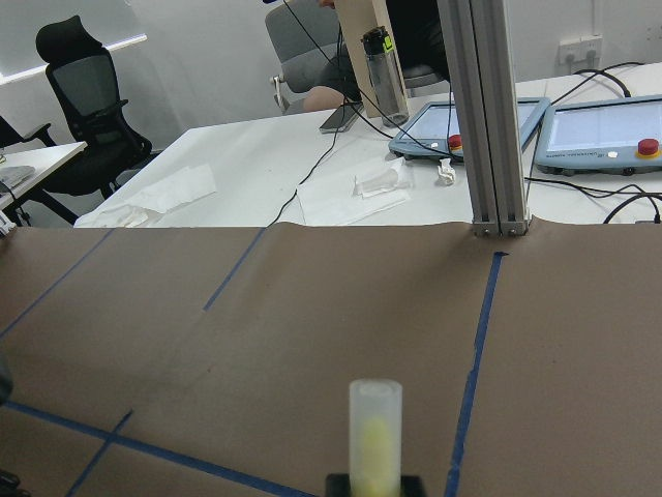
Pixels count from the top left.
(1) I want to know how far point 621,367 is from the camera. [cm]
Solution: About 44.2 centimeters from the camera.
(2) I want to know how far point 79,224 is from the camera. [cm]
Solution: About 133.2 centimeters from the camera.
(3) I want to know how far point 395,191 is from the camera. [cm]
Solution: About 98.2 centimeters from the camera.
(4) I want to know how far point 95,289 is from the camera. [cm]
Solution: About 86.0 centimeters from the camera.
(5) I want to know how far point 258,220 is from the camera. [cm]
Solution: About 107.2 centimeters from the camera.
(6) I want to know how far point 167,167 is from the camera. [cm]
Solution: About 150.2 centimeters from the camera.
